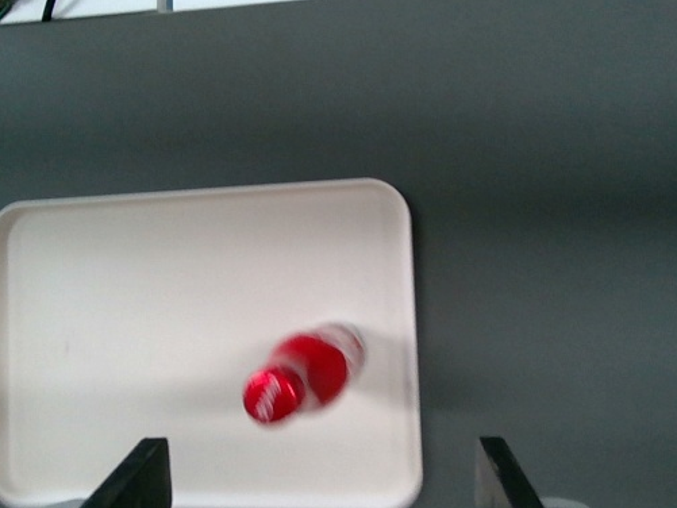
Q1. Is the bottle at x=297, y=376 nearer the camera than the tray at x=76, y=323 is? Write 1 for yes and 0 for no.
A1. 1

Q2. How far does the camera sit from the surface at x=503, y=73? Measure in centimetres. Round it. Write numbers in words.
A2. Forty-three centimetres.

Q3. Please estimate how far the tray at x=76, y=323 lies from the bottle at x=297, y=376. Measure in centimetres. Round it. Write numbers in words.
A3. Twenty-eight centimetres.

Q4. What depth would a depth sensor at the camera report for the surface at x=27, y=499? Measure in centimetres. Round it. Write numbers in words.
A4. Forty-five centimetres.

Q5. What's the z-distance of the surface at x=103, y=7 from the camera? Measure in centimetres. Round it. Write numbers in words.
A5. Forty-eight centimetres.

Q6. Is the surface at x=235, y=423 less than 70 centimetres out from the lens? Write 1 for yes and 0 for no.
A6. 1

